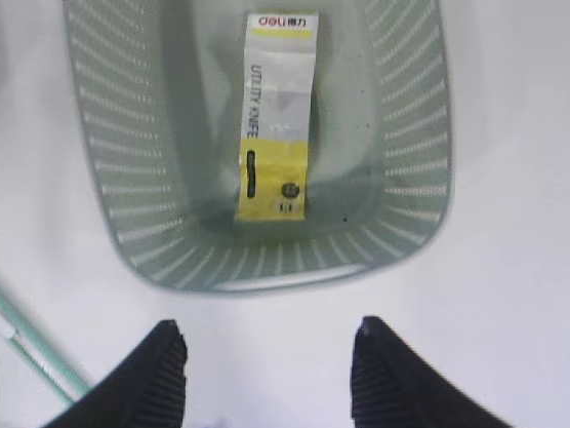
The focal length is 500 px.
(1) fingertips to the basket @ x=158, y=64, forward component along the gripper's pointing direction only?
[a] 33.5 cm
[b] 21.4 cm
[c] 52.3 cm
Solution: b
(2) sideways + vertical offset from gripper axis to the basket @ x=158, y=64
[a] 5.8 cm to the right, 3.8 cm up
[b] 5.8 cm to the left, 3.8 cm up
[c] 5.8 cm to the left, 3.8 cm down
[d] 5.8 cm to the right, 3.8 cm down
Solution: b
